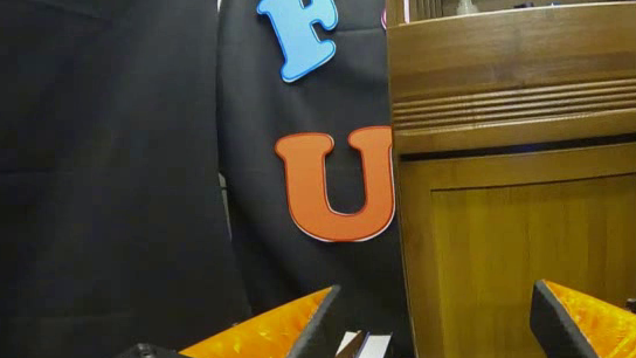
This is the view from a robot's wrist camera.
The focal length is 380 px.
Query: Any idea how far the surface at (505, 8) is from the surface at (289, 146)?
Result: About 59.3 cm.
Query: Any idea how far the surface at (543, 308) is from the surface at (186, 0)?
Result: About 99.7 cm.
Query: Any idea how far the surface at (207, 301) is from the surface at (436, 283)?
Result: About 64.4 cm.
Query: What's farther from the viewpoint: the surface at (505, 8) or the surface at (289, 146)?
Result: The surface at (289, 146).
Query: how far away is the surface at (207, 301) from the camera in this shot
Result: About 81.9 cm.
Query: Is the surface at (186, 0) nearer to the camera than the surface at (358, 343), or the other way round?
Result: The surface at (358, 343).
